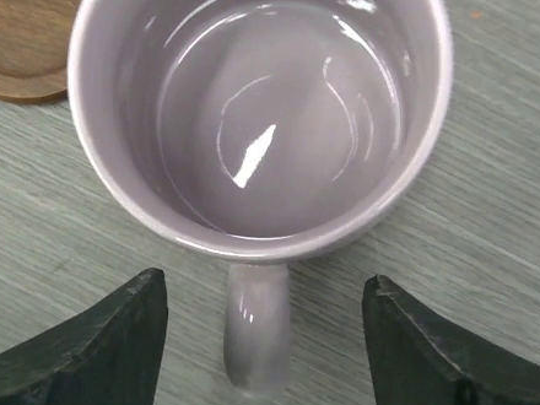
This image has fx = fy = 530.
pixel <262, 145> to pixel <412, 349> depth separation = 0.07 m
camera proximity pixel <140, 114> vs pixel <39, 389> = pixel <39, 389>
pixel <301, 19> z-depth = 0.16 m
camera-to-pixel <134, 246> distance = 0.22 m
